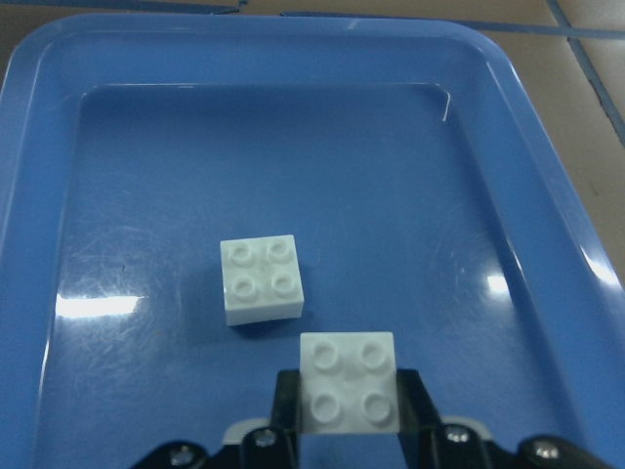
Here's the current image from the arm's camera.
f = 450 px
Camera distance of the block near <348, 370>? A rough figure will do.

6 inches

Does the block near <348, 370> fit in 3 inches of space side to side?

Yes

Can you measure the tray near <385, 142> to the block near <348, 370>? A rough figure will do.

6 inches

